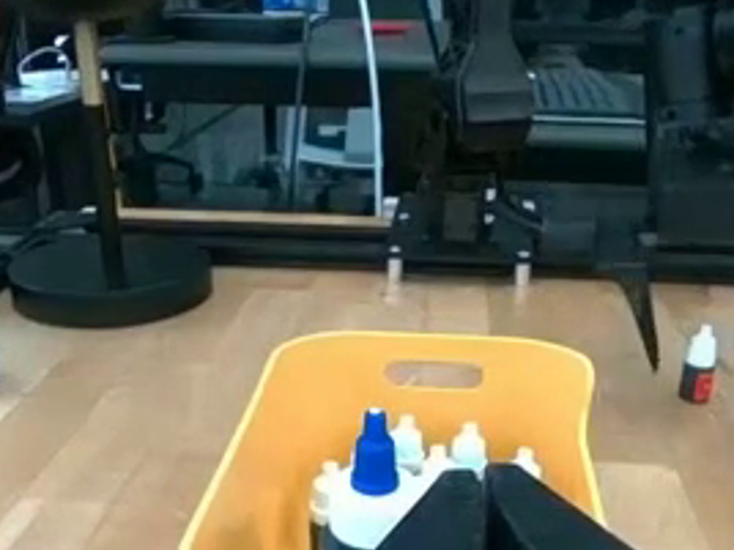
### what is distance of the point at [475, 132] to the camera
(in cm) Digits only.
67.8

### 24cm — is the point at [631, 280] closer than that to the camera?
no

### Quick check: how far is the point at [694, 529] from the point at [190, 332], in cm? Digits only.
37.3

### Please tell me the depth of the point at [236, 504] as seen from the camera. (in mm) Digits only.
328

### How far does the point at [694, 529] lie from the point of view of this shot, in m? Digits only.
0.407

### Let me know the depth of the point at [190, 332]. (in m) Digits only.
0.639

